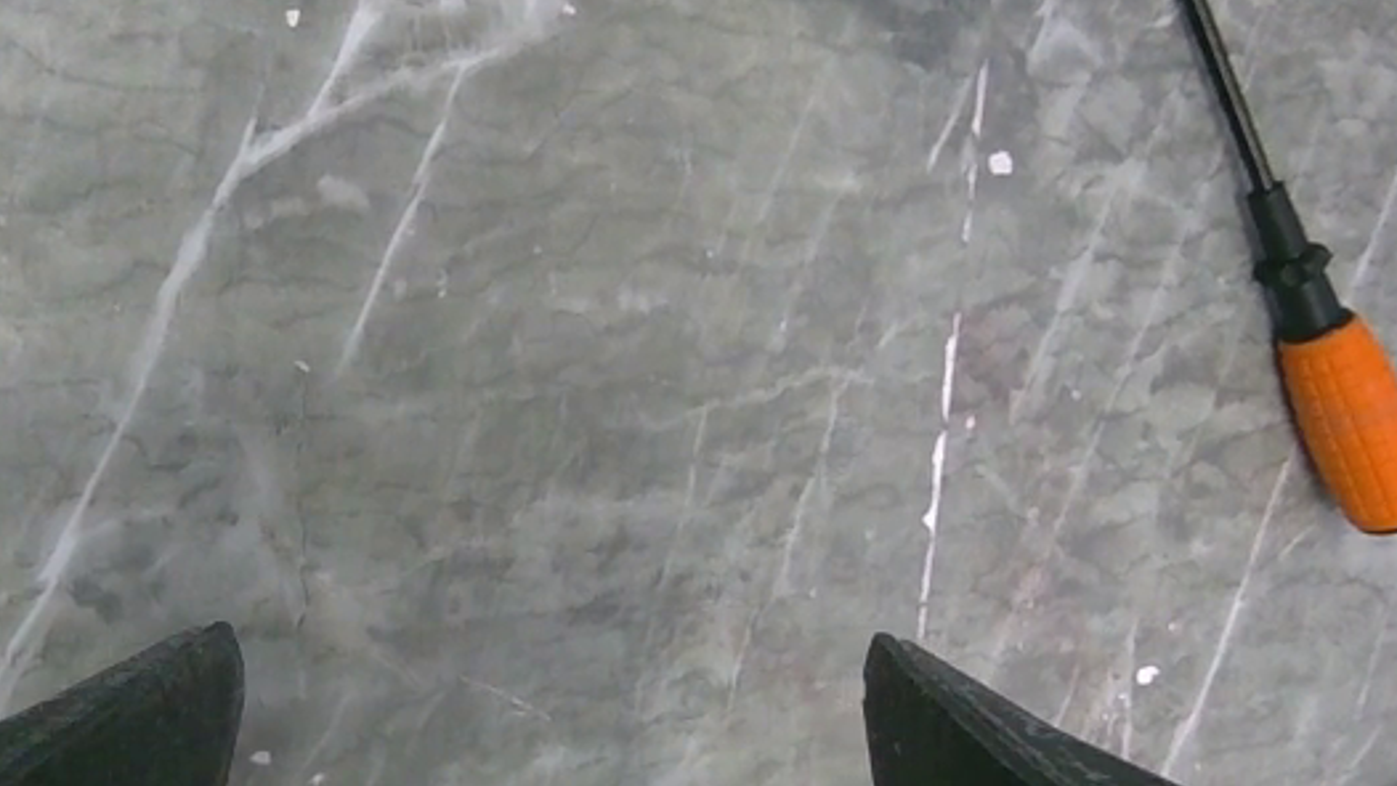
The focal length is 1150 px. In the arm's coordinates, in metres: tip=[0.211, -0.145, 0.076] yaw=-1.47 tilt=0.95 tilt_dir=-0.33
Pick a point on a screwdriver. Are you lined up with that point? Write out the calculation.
Screwdriver: at (1361, 434)
Going straight down, the gripper lands at: (377, 600)
Gap right in the picture ≈ 0.269 m
Gap up in the picture ≈ 0.035 m
Picture right, in the arm's axes = (cos(yaw), sin(yaw)) = (cos(-1.47), sin(-1.47)) = (0.101, -0.995)
Picture up, in the arm's axes = (-sin(yaw), cos(yaw)) = (0.995, 0.101)
Move = gap right · picture right + gap up · picture up = 0.269 · (0.101, -0.995) + 0.035 · (0.995, 0.101) = (0.062, -0.264) m
New position = tip + move = (0.211, -0.145) + (0.062, -0.264) = (0.273, -0.409) m
Distance to move = √(0.062² + (-0.264)²) = 0.271 m
Lined up (within 0.02 m)? 0.271 ≥ 0.02, so no
